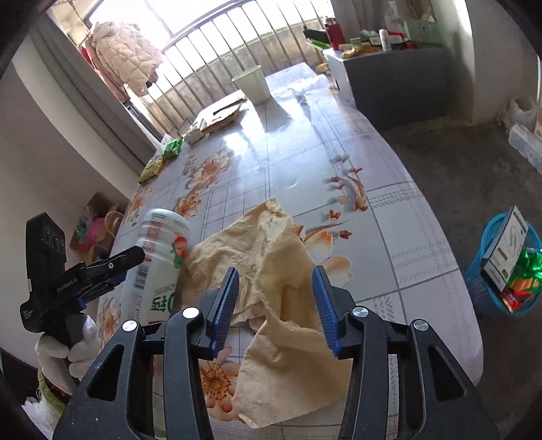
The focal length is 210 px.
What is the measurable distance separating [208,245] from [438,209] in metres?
0.733

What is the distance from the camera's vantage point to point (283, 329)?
4.60 inches

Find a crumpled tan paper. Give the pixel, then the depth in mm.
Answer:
(271,271), 144 mm

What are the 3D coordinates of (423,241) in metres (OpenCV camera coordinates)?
(0.118, 0.015, 0.137)

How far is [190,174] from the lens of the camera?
0.376 metres

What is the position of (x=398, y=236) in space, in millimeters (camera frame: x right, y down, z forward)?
(99, 12, 149)

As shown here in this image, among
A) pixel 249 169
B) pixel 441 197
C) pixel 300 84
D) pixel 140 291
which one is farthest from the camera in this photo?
pixel 441 197

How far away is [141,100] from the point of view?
165.2 centimetres

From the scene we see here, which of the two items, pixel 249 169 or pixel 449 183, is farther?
pixel 449 183

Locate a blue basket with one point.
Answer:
[474, 278]

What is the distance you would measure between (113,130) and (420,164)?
1.651m

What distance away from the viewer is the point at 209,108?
0.800 m

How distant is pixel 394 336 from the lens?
0.060 metres

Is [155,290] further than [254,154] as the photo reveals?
No

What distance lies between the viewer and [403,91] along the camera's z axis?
65.6cm

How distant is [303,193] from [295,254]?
93 millimetres

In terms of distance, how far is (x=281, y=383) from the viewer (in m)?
0.115

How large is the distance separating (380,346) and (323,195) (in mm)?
169

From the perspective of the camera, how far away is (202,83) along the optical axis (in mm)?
1699
